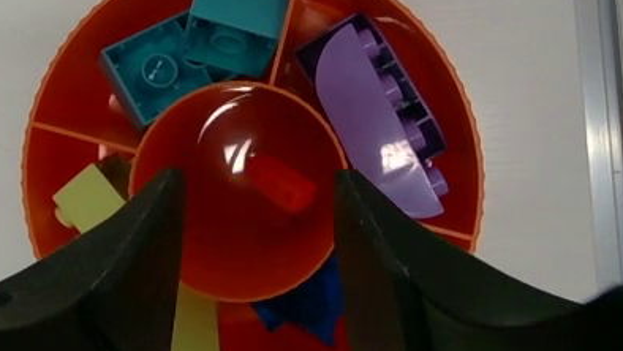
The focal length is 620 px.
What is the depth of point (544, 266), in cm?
28.1
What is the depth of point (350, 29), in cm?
18.7
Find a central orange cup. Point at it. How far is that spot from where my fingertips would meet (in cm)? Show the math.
Where the fingertips would meet: pixel (257, 178), depth ≈ 14.9 cm
Central orange cup: pixel (252, 250), depth ≈ 18.6 cm
Ahead = object depth − fingertip depth = 18.6 − 14.9 = 3.7 cm
Right of the fingertips ≈ -0.2 cm
Down from the fingertips ≈ 2.7 cm
Straight-line distance = √(ahead² + right² + down²) = √(3.7² + (-0.2)² + 2.7²) = 4.6 cm
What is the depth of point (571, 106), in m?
0.282
